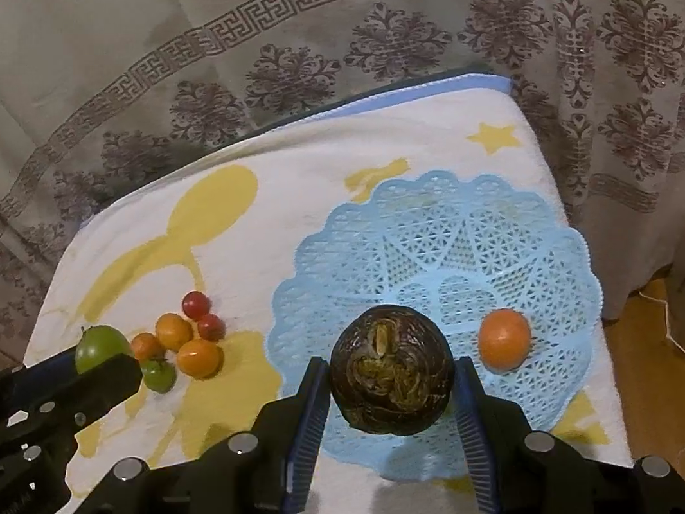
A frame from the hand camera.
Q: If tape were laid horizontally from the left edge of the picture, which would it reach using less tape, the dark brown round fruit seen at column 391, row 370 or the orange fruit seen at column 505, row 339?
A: the dark brown round fruit
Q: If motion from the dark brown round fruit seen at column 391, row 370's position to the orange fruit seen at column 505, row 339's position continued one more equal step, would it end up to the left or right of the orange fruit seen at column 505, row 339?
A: right
